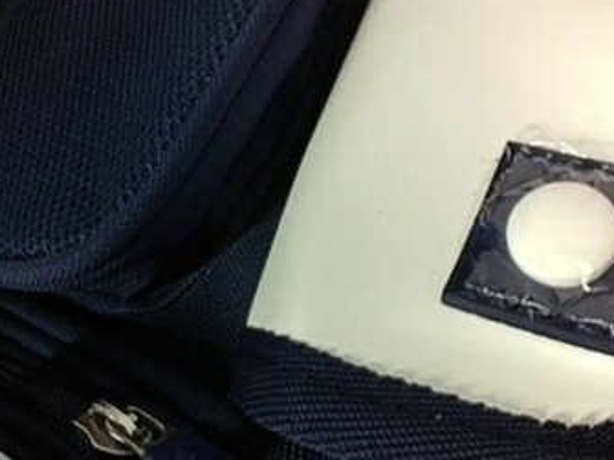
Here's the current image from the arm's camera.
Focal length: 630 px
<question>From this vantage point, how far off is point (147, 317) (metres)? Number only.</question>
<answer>0.104</answer>
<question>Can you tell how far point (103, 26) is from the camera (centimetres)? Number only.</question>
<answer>11.6</answer>
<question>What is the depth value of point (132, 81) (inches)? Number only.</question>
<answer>4.2</answer>
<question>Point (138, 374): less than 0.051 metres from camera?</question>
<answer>nope</answer>
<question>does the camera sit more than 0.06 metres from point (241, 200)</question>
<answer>yep</answer>
